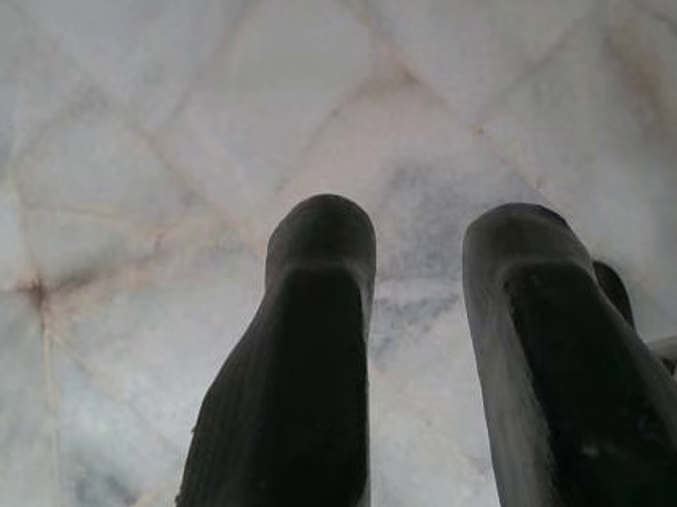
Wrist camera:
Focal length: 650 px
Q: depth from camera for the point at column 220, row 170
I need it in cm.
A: 68 cm.
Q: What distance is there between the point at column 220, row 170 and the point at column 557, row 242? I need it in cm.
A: 62 cm.
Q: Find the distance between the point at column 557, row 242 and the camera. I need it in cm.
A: 8 cm.
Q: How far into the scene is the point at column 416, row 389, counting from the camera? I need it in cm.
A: 66 cm.
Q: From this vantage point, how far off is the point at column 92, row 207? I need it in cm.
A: 71 cm.
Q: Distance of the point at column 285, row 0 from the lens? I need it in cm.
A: 65 cm.
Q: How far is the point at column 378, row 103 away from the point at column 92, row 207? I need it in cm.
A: 33 cm.
